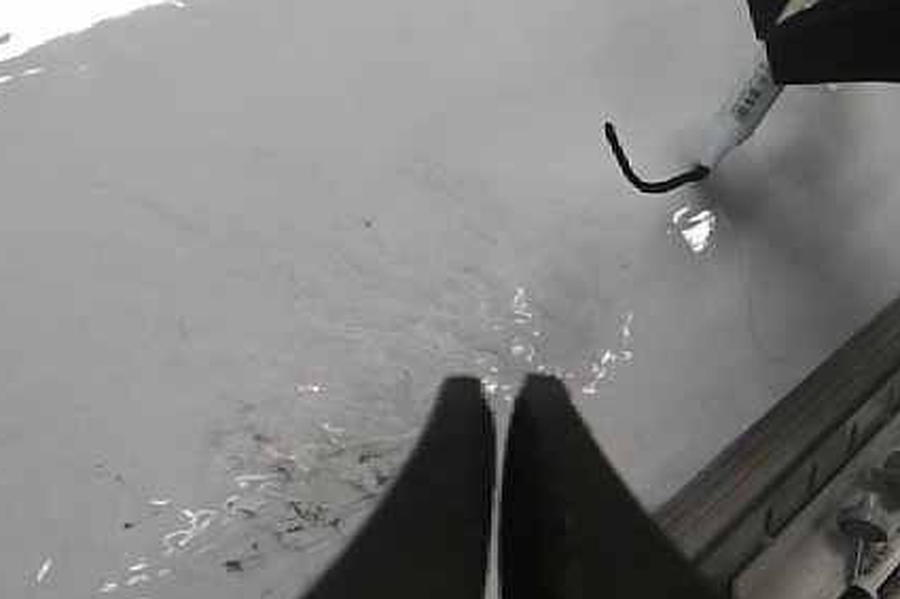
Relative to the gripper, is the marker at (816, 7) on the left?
No
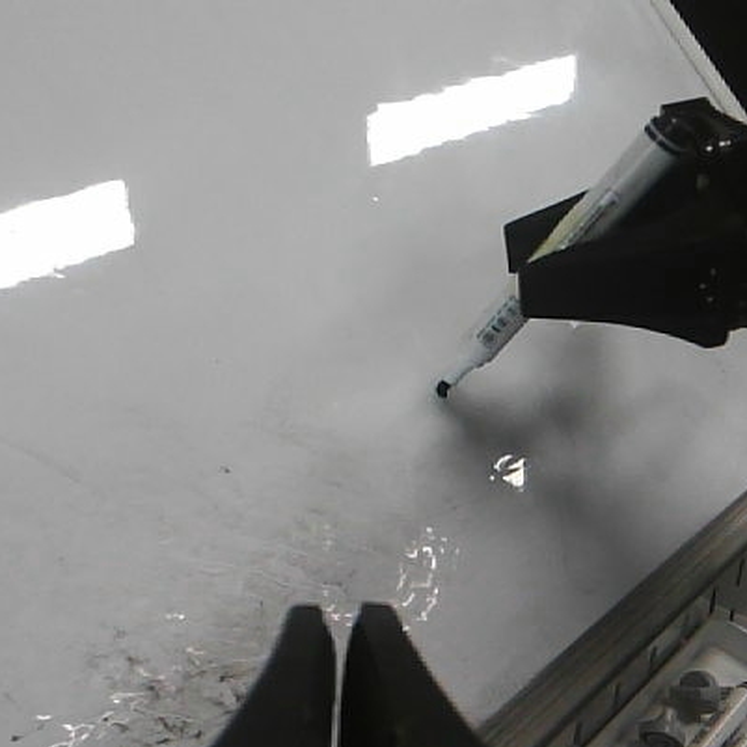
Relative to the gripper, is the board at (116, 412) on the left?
Yes
